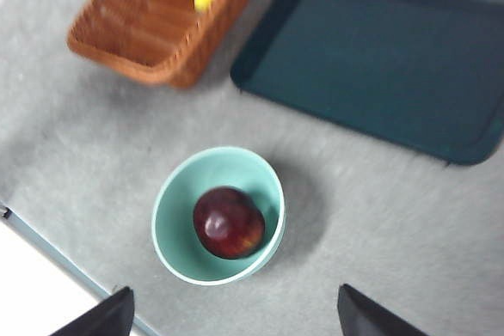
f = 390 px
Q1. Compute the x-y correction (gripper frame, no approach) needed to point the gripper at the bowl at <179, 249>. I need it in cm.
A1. Left 5.2 cm, then down 9.3 cm.

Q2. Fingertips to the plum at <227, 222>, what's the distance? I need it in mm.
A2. 189 mm.

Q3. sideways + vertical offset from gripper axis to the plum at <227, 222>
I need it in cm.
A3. Left 0.7 cm, then down 5.3 cm.

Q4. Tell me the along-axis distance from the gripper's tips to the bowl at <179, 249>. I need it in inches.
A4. 8.2 in.

